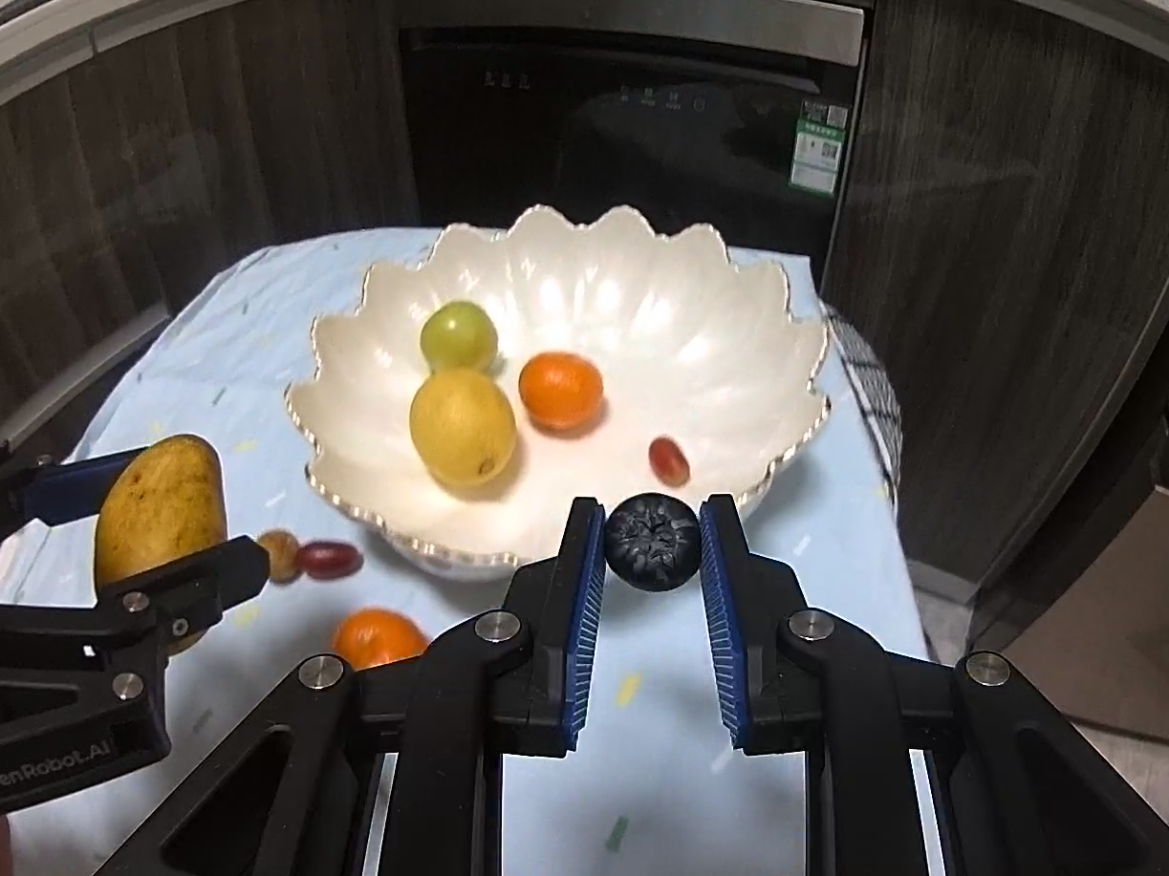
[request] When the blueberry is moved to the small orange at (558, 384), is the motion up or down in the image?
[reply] up
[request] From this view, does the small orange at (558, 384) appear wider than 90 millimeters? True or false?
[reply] false
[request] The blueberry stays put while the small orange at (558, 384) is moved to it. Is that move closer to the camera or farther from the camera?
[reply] closer
